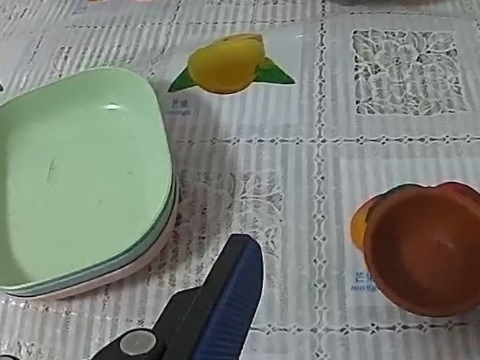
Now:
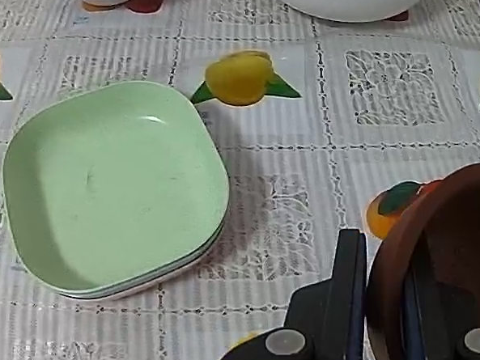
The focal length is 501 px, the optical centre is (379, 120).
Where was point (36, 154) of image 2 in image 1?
[4, 144]
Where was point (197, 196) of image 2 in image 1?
[148, 193]
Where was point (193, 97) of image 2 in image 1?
[172, 85]
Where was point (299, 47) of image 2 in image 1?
[300, 28]
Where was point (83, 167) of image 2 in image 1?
[47, 159]
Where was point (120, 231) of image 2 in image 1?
[70, 228]
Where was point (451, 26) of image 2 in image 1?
out of view
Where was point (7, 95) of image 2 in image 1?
out of view
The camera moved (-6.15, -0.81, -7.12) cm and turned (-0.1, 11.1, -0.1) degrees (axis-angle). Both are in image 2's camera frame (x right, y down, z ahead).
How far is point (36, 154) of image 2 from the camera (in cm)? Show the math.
Same point in image 1: (4, 144)
Lens distortion: too large to triangulate
Depth ~ 28.3 cm
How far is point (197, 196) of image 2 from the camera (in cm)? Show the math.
Same point in image 1: (148, 193)
Lens distortion: too large to triangulate
Depth ~ 30.5 cm
